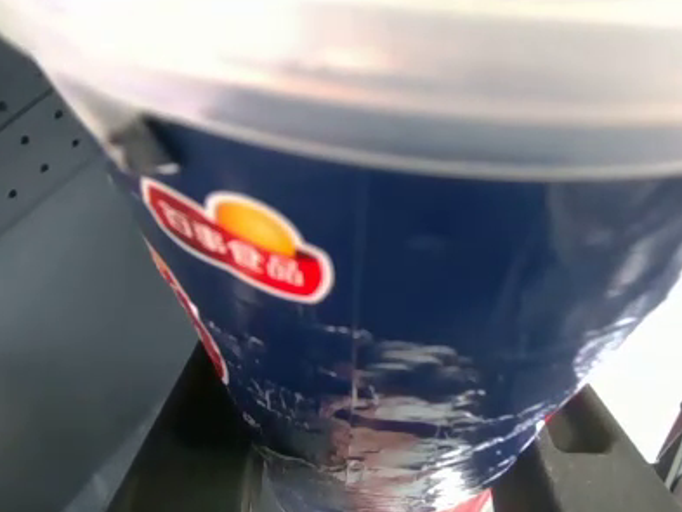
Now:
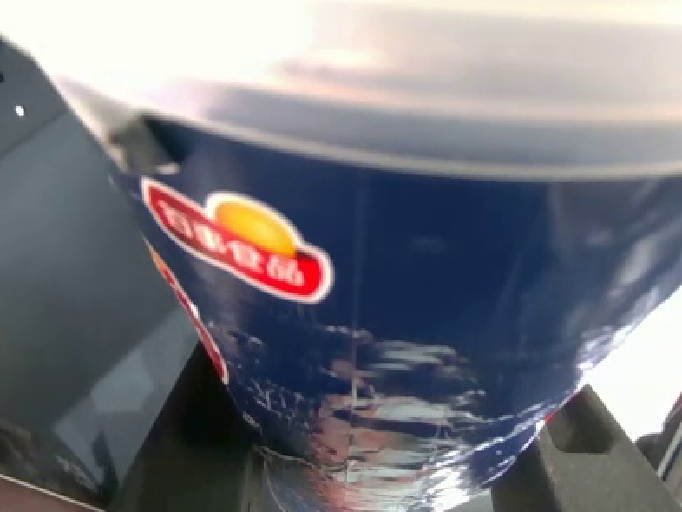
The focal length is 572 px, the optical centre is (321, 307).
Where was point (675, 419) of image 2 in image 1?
[669, 454]
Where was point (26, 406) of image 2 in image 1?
[30, 495]
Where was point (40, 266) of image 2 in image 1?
[37, 350]
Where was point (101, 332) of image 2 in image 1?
[100, 414]
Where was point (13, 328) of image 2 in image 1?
[13, 415]
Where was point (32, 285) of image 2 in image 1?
[30, 370]
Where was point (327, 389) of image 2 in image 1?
on the gripper
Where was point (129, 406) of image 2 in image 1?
hidden
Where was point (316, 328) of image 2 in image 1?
on the gripper
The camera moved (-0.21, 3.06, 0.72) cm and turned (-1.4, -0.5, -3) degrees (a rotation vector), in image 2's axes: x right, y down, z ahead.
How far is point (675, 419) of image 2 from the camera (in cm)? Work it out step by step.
Match in image 1: (669, 454)
Lens distortion: small
With the camera's turn undone = (669, 454) rotated by (1.4, 0.5, 3) degrees = (666, 458)
Disparity in y = 458 - 419 = 39 px
Pixels from centre = 458 - 307 = 151 px
Depth = (focal length * move down - pixels from centre * move ahead) / disparity = (572 * 3.06 - 151 * 0.72) / 39 = (1750.32 - 108.72) / 39 = 1641.6 / 39 = 42.1 cm
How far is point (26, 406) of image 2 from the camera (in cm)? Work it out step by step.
Match in image 1: (30, 495)
Lens distortion: small
With the camera's turn undone = (30, 495) rotated by (1.4, 0.5, 3) degrees = (29, 464)
Disparity in y = 464 - 406 = 58 px
Pixels from centre = 464 - 307 = 157 px
Depth = (focal length * move down - pixels from centre * move ahead) / disparity = (572 * 3.06 - 157 * 0.72) / 58 = (1750.32 - 113.04) / 58 = 1637.28 / 58 = 28.2 cm
